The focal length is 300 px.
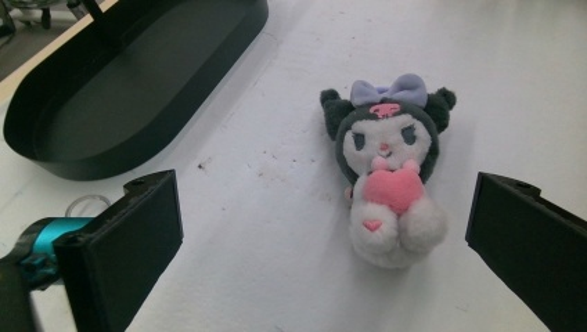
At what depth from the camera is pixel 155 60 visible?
313mm

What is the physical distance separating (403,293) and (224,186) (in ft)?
0.46

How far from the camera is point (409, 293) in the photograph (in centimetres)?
17.5

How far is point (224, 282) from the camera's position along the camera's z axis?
189 mm

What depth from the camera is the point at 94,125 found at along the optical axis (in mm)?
273

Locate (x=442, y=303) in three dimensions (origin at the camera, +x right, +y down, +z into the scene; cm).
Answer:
(8.5, 7.9, 17.0)

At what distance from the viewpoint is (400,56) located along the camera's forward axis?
0.908ft

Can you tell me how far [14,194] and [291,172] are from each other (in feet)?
0.75

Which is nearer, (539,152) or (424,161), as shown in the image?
(424,161)

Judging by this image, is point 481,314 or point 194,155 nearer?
point 481,314

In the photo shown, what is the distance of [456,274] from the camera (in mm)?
177

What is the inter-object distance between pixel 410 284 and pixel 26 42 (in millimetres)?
2086

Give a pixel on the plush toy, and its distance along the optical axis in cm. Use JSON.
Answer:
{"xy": [388, 169], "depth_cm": 16.6}

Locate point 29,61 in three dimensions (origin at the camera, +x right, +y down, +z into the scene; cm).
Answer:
(-32.8, -13.0, 37.1)

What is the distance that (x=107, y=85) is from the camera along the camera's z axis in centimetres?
30.1

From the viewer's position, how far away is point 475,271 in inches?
6.95

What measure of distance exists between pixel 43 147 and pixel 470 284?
0.35m

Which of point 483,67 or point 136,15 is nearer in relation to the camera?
point 483,67
